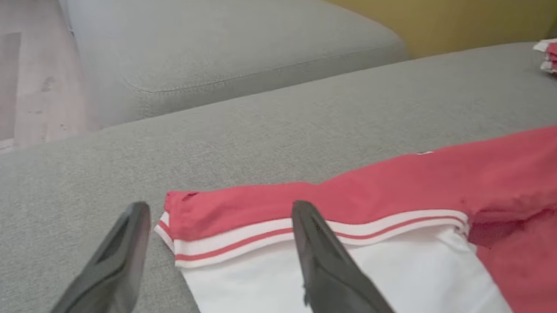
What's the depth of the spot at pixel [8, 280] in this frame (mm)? 184 mm.
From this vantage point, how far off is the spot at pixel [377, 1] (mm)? 819 mm.
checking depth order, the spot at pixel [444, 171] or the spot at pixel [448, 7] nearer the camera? The spot at pixel [444, 171].
